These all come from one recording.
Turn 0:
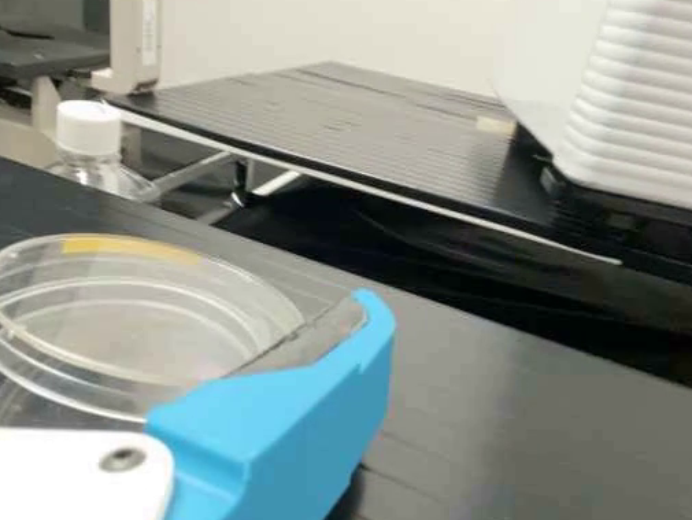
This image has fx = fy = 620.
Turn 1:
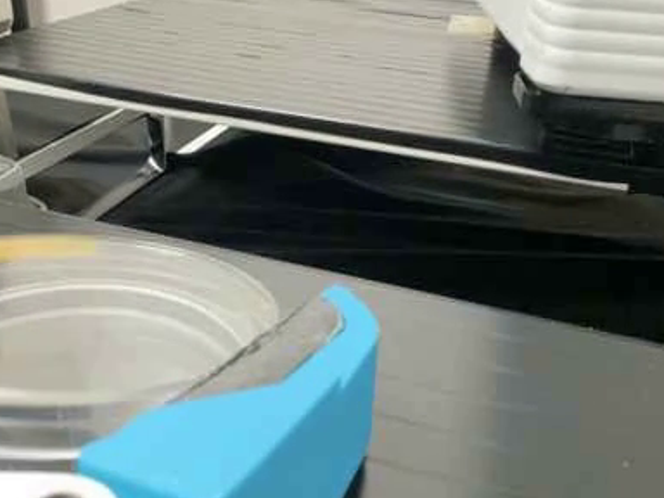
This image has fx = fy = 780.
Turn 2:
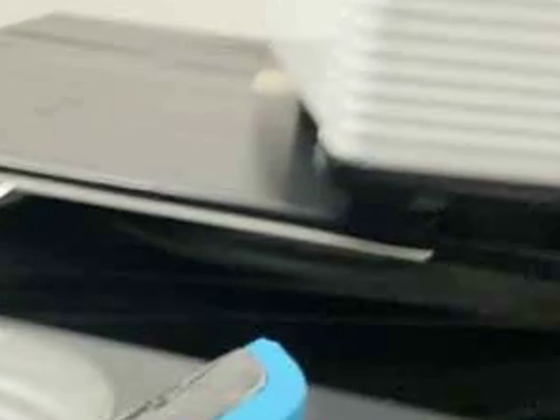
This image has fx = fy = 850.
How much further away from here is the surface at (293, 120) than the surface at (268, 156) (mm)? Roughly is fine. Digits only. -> 89
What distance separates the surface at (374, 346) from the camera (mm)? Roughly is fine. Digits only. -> 644
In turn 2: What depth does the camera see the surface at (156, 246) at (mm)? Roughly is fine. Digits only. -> 729
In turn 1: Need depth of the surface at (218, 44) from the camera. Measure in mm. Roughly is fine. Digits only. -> 545
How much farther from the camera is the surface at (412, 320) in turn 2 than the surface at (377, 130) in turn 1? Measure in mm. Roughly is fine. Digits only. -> 283
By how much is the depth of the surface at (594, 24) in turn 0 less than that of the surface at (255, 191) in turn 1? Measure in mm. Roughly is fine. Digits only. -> 365
